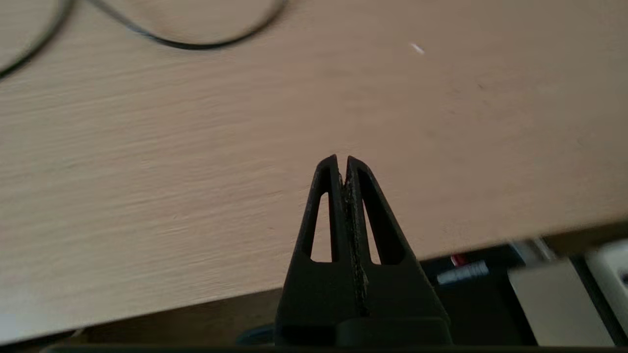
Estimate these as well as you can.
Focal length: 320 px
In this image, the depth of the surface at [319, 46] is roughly 276 mm.
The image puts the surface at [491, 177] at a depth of 250 mm.
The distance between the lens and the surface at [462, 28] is 278 mm.
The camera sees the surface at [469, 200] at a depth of 245 mm.
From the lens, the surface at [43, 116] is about 259 mm away.
